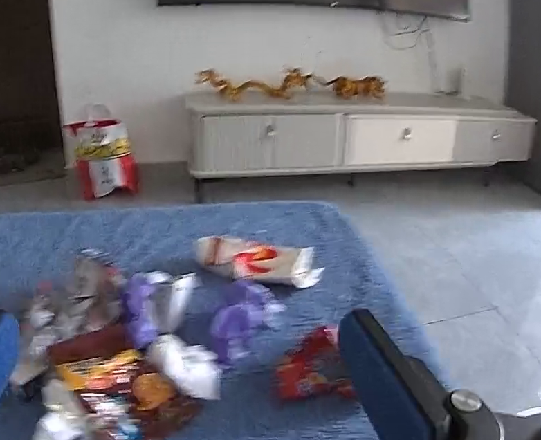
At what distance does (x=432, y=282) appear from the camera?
1.284 metres

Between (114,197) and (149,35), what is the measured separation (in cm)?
72.9

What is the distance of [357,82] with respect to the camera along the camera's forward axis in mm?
1823

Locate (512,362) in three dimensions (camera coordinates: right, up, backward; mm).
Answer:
(655, -372, -942)

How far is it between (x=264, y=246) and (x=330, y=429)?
23.6 centimetres

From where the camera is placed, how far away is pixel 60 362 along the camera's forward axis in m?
0.282

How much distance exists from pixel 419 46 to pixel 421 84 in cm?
19.4

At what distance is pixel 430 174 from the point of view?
83.99 inches

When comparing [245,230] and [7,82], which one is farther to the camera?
[7,82]

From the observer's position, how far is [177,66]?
68.48 inches

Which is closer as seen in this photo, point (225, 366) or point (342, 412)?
point (342, 412)

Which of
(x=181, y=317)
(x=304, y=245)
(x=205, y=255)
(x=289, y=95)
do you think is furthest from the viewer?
(x=289, y=95)

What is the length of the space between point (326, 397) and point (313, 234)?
27.0 centimetres

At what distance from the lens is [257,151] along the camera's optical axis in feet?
5.573

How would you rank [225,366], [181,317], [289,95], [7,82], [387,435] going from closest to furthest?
[387,435] < [225,366] < [181,317] < [289,95] < [7,82]

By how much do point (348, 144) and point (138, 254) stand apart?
55.28 inches

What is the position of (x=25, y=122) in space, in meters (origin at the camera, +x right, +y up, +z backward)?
(-1.501, 0.603, -2.273)

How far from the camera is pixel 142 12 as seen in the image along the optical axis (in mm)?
1612

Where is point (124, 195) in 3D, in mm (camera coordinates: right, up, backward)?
(-627, 104, -1760)

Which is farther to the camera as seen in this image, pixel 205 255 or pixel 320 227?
pixel 320 227

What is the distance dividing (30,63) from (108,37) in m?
0.887

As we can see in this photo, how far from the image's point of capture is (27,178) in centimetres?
193.5

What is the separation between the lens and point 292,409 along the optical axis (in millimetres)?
317
